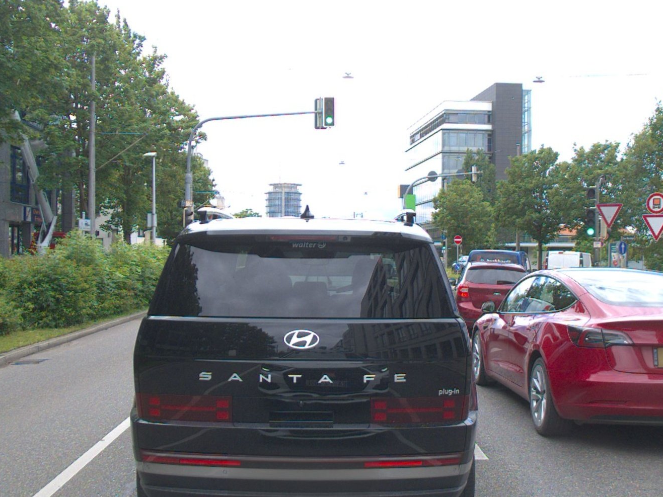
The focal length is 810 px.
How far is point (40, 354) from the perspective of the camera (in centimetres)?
1359

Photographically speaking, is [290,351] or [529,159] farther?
[529,159]

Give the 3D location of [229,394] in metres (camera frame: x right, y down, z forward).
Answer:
(-0.47, 0.64, 3.74)

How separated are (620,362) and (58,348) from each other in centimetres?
1094

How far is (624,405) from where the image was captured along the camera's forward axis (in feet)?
20.0

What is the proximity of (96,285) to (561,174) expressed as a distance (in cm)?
4861

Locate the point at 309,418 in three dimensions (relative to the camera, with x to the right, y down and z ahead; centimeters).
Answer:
(-10, 75, 375)

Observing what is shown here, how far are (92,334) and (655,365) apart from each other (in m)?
13.0

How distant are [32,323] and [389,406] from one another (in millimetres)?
13211

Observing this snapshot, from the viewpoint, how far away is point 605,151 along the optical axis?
196ft

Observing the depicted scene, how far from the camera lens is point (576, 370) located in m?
6.47

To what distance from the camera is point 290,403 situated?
3688 mm

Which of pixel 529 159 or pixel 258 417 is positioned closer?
pixel 258 417

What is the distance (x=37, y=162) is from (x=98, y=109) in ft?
14.9

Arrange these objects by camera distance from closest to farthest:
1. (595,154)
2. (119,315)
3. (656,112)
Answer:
(119,315) < (595,154) < (656,112)

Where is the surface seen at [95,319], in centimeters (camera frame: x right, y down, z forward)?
(-535, 154, 1848)

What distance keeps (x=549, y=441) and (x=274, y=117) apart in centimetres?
2138

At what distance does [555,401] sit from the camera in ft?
23.3

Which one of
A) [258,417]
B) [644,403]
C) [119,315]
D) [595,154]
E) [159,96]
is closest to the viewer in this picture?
[258,417]

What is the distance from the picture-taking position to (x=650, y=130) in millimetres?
63055

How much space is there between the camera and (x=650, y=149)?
60386 mm

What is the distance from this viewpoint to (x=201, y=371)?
3.78 metres

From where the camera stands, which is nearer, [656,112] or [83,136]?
[83,136]
